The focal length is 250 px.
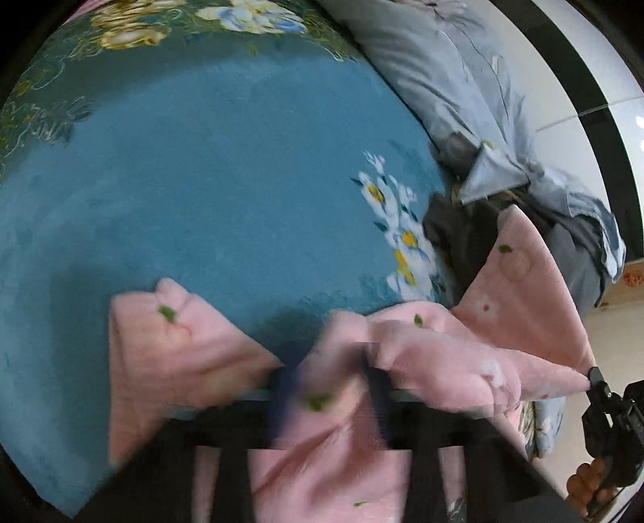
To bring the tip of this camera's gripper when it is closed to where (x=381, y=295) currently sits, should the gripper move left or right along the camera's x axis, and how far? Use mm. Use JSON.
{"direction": "right", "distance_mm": 55}

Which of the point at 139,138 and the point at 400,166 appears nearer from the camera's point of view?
the point at 139,138

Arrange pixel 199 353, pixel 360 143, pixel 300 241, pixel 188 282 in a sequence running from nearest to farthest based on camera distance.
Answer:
pixel 199 353
pixel 188 282
pixel 300 241
pixel 360 143

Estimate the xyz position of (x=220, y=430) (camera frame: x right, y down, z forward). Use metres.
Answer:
(-0.032, 0.046, 0.062)

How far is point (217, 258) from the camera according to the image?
0.16 m

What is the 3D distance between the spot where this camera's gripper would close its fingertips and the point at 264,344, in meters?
0.06

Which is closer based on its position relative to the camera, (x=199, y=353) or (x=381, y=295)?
(x=199, y=353)

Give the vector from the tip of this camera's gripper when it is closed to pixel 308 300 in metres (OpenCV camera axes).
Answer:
(-0.012, -0.020, 0.060)

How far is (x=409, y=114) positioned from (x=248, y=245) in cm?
36.8

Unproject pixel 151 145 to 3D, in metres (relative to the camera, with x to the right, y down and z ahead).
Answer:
(-0.136, -0.107, 0.137)

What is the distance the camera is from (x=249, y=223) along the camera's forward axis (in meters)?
0.17

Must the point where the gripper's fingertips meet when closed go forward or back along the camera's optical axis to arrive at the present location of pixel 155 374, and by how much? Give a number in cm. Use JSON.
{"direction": "back", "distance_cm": 2.7}

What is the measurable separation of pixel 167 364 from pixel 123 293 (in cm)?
5.9

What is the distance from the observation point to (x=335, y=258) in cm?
21.0

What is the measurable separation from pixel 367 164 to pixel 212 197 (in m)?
0.17

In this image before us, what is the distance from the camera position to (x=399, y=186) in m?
0.28

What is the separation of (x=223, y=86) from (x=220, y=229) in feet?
0.53

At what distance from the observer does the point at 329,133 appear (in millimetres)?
232

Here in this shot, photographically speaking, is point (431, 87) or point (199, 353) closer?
point (199, 353)

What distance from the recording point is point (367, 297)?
221 mm

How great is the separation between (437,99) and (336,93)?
0.21 metres

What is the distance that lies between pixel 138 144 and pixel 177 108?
2.00 inches

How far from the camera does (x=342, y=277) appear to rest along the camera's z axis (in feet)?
0.69

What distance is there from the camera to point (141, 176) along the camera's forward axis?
13.2cm

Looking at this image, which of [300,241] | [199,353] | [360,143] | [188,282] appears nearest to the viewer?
[199,353]

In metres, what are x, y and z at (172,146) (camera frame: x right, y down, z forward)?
(-0.120, -0.107, 0.147)

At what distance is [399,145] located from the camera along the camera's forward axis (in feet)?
0.98
